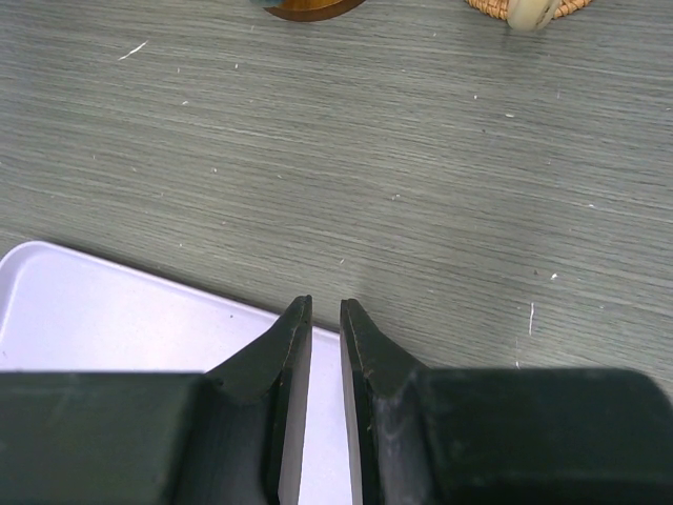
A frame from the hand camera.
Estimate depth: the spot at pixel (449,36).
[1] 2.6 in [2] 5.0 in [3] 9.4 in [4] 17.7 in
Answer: [3]
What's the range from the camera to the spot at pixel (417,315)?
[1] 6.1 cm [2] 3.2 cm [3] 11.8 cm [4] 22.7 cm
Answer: [4]
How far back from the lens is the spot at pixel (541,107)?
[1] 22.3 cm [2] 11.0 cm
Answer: [1]
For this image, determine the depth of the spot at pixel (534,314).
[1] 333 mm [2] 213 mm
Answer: [2]
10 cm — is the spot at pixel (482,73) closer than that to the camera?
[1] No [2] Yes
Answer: [1]
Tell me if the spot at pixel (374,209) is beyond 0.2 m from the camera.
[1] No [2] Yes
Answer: [2]
